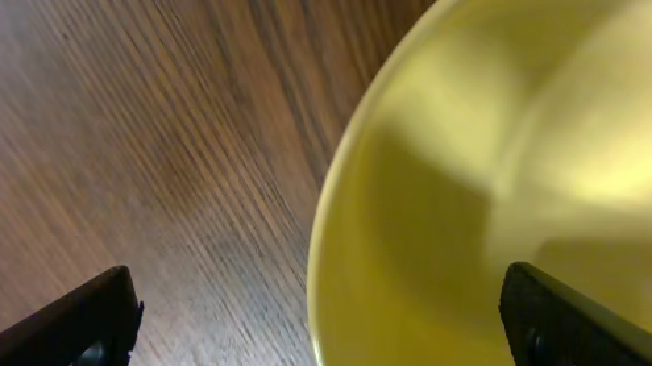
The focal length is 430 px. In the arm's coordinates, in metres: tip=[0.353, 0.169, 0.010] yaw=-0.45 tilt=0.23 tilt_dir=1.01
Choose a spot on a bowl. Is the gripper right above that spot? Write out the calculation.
Bowl: at (540, 148)
Where the gripper would land: (319, 247)
Offset right in the picture ~ 0.054 m
Offset up in the picture ~ 0.028 m
Picture right, in the arm's axes = (cos(yaw), sin(yaw)) = (cos(-0.45), sin(-0.45)) = (0.900, -0.435)
Picture up, in the arm's axes = (-sin(yaw), cos(yaw)) = (0.435, 0.900)
Move = offset right * picture right + offset up * picture up = 0.054 * (0.900, -0.435) + 0.028 * (0.435, 0.900) = (0.061, 0.002) m
New position = tip + move = (0.353, 0.169) + (0.061, 0.002) = (0.414, 0.171) m
Distance to move = sqrt(0.061**2 + 0.002**2) = 0.061 m
Lined up (within 0.02 m)? 0.061 >= 0.02, so no
